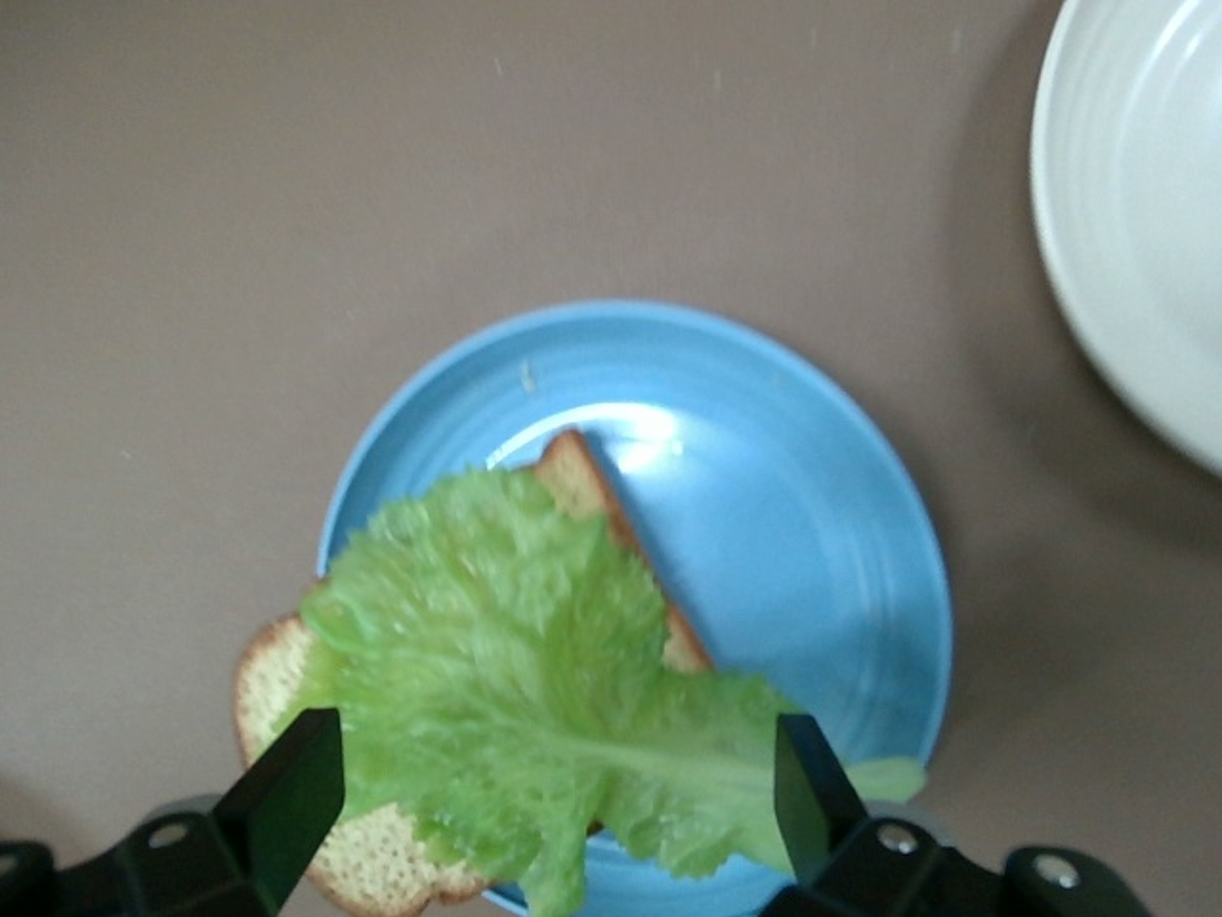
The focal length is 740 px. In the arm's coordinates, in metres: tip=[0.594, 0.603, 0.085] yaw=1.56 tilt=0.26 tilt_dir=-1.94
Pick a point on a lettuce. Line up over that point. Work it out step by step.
Lettuce: at (485, 658)
Where the gripper would land: (613, 671)
Gap right in the image ≈ -0.032 m
Gap up in the image ≈ 0.006 m
Image right, in the arm's axes = (cos(yaw), sin(yaw)) = (cos(1.56), sin(1.56)) = (0.011, 1.000)
Image up, in the arm's axes = (-sin(yaw), cos(yaw)) = (-1.000, 0.011)
Move = gap right × image right + gap up × image up = -0.032 × (0.011, 1.000) + 0.006 × (-1.000, 0.011) = (-0.006, -0.032) m
New position = tip + move = (0.594, 0.603) + (-0.006, -0.032) = (0.588, 0.571) m
Length of the move = √((-0.006)² + (-0.032)²) = 0.033 m
Lined up before moving (within 0.02 m)? 0.033 ≥ 0.02, so no
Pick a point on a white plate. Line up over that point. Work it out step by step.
White plate: at (1127, 134)
Where the gripper would land: (613, 671)
Gap right in the image ≈ 0.139 m
Gap up in the image ≈ 0.146 m
Image right, in the arm's axes = (cos(yaw), sin(yaw)) = (cos(1.56), sin(1.56)) = (0.011, 1.000)
Image up, in the arm's axes = (-sin(yaw), cos(yaw)) = (-1.000, 0.011)
Move = gap right × image right + gap up × image up = 0.139 × (0.011, 1.000) + 0.146 × (-1.000, 0.011) = (-0.144, 0.141) m
New position = tip + move = (0.594, 0.603) + (-0.144, 0.141) = (0.450, 0.744) m
Length of the move = √((-0.144)² + 0.141²) = 0.202 m
Lined up before moving (within 0.02 m)? 0.202 ≥ 0.02, so no
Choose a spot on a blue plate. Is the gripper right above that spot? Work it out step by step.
Blue plate: at (778, 514)
Where the gripper would land: (613, 671)
Gap right in the image ≈ 0.045 m
Gap up in the image ≈ 0.039 m
Image right, in the arm's axes = (cos(yaw), sin(yaw)) = (cos(1.56), sin(1.56)) = (0.011, 1.000)
Image up, in the arm's axes = (-sin(yaw), cos(yaw)) = (-1.000, 0.011)
Move = gap right × image right + gap up × image up = 0.045 × (0.011, 1.000) + 0.039 × (-1.000, 0.011) = (-0.039, 0.045) m
New position = tip + move = (0.594, 0.603) + (-0.039, 0.045) = (0.555, 0.648) m
Length of the move = √((-0.039)² + 0.045²) = 0.060 m
Lined up (within 0.02 m)? 0.060 ≥ 0.02, so no
